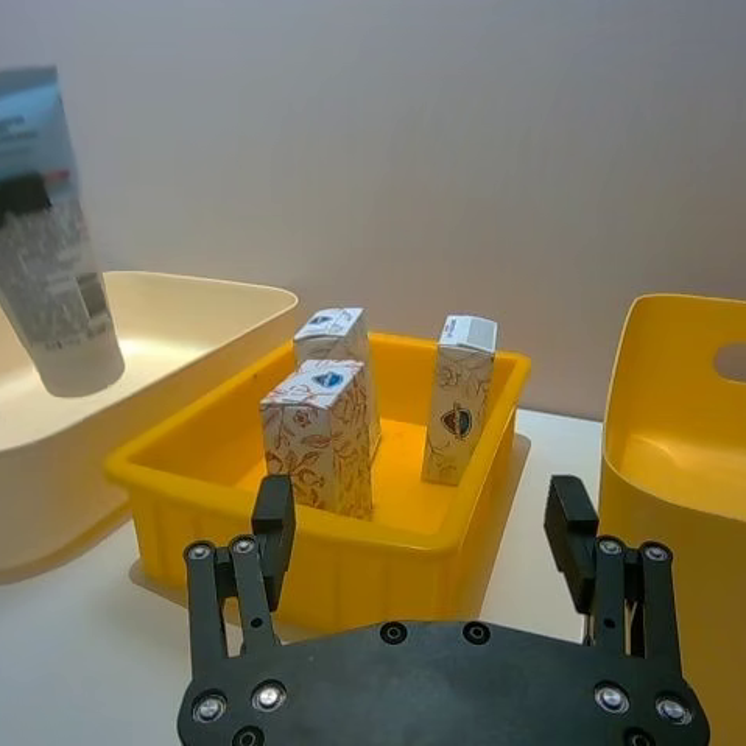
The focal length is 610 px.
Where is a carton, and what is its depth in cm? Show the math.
Location: (466, 348)
Edges: (449, 483), (470, 316)
Size in pixels = √((470 − 449)² + (483 − 316)²) = 168 px
True size ≈ 11.1 cm
Distance from the camera = focal length × true size / size in pixels = 610 × 11.1 / 168 = 40.3 cm
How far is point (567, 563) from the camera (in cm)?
15.5
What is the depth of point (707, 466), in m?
0.45
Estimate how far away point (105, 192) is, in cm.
61.9
